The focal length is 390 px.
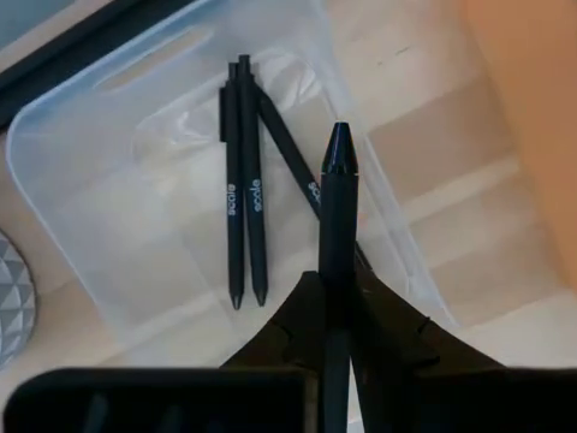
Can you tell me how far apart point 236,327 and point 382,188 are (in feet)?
0.434

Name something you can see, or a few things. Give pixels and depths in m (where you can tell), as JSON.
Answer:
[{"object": "clear plastic bin", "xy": [59, 110]}, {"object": "black pen", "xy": [334, 194], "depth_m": 0.101}]

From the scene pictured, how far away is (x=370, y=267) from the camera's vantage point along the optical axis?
0.800 ft

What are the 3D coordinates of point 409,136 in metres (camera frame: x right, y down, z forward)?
(0.069, -0.046, 0.223)

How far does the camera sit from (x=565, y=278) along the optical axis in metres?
0.238

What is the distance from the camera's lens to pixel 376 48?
0.212 meters

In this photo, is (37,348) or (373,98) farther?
(37,348)

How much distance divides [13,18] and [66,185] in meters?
0.099

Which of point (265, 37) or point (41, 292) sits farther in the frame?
point (41, 292)

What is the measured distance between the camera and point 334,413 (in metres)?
0.088

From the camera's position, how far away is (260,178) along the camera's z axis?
0.741 feet

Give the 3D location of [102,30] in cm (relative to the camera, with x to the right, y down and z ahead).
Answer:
(-9.8, -9.8, 20.5)

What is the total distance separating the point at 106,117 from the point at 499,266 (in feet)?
0.835

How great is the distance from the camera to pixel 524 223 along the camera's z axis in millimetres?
231

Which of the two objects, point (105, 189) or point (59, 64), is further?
point (105, 189)

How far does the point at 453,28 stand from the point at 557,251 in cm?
14.6

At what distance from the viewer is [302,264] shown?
0.246 metres

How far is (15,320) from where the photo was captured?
24.5cm
